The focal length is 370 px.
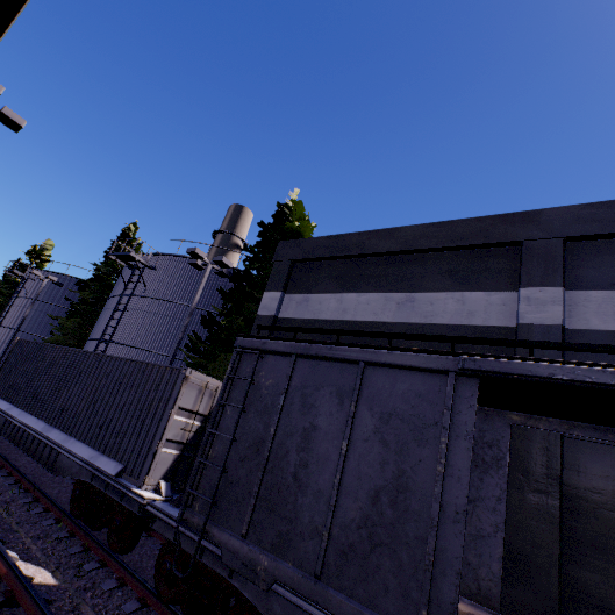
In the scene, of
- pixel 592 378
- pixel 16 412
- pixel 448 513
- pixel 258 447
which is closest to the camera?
pixel 592 378

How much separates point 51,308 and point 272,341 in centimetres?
3523

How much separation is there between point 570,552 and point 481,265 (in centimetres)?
690

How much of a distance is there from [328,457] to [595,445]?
6.24 metres

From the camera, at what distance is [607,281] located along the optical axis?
924 centimetres

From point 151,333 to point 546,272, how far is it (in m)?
19.0

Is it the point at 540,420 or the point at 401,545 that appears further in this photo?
the point at 540,420

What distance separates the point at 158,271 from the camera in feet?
75.1

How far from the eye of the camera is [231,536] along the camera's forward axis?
228 inches

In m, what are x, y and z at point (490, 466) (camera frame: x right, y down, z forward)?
(3.28, 2.87, 6.99)

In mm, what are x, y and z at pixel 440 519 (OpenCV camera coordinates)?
(1538, 2470, 4518)

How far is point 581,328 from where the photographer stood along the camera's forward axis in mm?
9111

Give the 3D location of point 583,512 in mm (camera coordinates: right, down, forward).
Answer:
(5439, 4042, 7783)

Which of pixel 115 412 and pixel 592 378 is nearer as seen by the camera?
pixel 592 378

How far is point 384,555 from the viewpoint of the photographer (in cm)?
465

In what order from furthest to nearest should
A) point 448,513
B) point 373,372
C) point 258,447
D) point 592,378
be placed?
point 258,447, point 373,372, point 448,513, point 592,378

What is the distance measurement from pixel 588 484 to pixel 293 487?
20.9 feet

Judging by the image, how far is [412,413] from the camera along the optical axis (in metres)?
5.20

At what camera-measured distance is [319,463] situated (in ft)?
18.3

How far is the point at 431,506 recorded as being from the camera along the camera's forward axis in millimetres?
4614

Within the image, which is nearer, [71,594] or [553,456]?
[71,594]

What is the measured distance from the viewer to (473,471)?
7095mm

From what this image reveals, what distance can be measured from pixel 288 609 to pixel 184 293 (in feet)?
62.0
